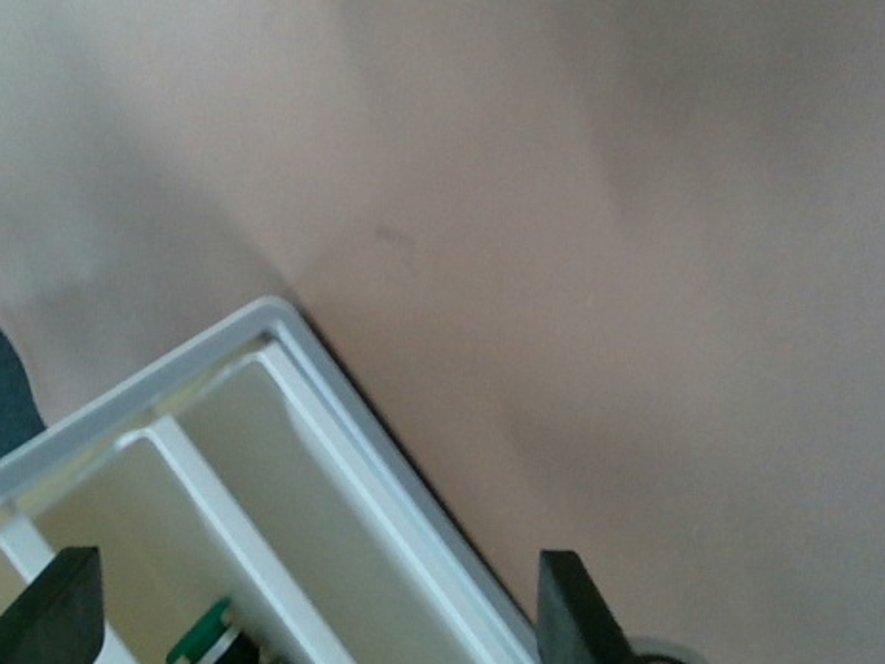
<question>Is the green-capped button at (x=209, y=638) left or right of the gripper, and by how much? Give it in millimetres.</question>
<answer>left 63 millimeters</answer>
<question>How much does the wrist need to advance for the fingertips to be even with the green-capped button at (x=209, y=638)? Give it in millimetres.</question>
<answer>around 166 millimeters</answer>
